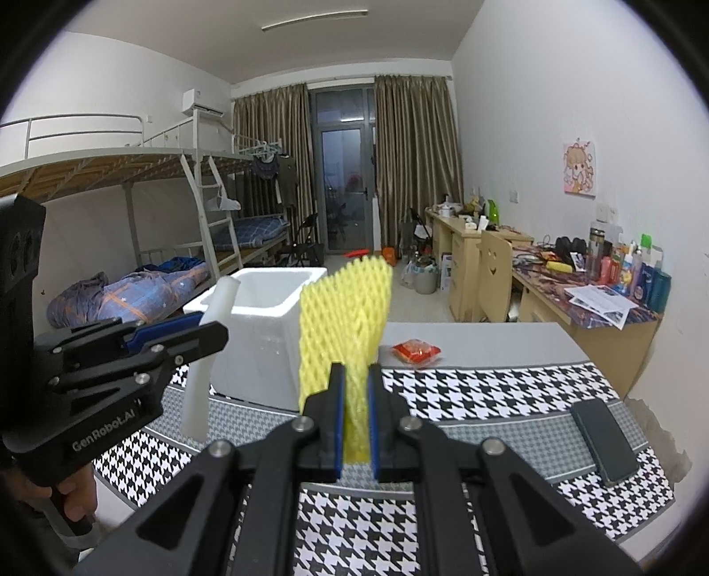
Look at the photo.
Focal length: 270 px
Tell me if the white strip seen at (x=200, y=398) is beyond 24 centimetres from the camera. True or false? (Use "skip" if it's out of view.)
Answer:
false
Give a pixel on the red packet, and its distance along the optical axis in cm. (Use "skip" if it's out of view.)
Answer:
(x=416, y=350), 44.3 centimetres
